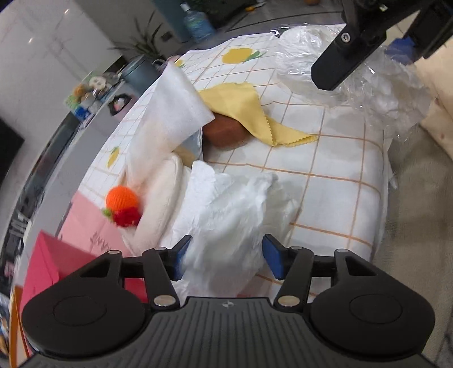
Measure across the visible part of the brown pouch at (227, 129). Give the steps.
Real size ≈ 3.3 cm
Edges: (226, 150), (228, 117)
Size in pixels = sqrt((228 - 226)^2 + (150 - 117)^2) = 33 px
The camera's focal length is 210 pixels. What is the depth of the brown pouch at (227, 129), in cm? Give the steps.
Depth = focal length * real size / size in pixels = 210 * 3.3 / 33 = 21.0 cm
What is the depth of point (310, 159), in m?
0.158
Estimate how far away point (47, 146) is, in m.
1.197
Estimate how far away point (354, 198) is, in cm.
12.7
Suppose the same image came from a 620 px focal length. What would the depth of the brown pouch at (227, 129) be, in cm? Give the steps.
Depth = focal length * real size / size in pixels = 620 * 3.3 / 33 = 62.0 cm
